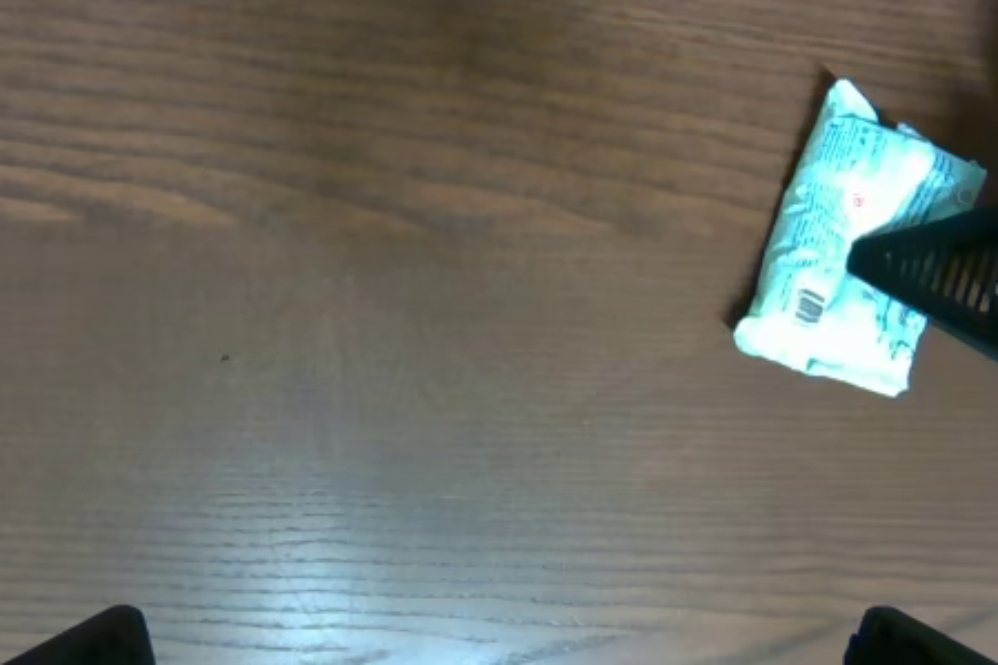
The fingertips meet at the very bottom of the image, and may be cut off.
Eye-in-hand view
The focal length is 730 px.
Prompt: Quick sanity check: is the wipes packet at (x=876, y=183) closer than 70 cm to the end effector tips? True or false?
Response: True.

